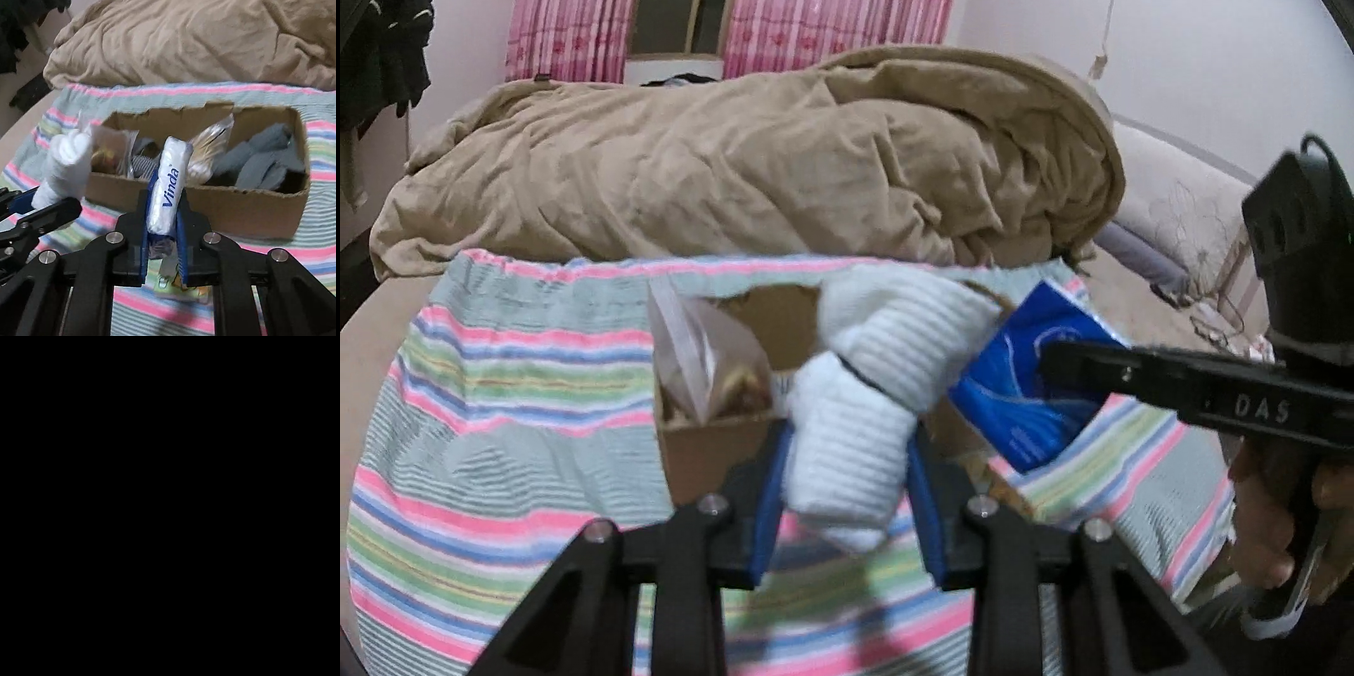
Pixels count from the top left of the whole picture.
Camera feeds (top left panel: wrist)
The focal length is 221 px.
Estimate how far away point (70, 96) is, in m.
0.486
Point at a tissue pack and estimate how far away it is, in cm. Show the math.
Location: (170, 185)
Endpoints: (149, 194), (178, 201)
Apparent size = sqrt((178 - 149)**2 + (201 - 194)**2) = 30 px
True size ~ 1.5 cm
Depth = focal length * true size / apparent size = 221 * 1.5 / 30 = 11.1 cm
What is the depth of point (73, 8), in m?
1.880
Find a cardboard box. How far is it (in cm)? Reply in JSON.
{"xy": [254, 207], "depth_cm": 14.8}
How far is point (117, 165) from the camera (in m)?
0.252
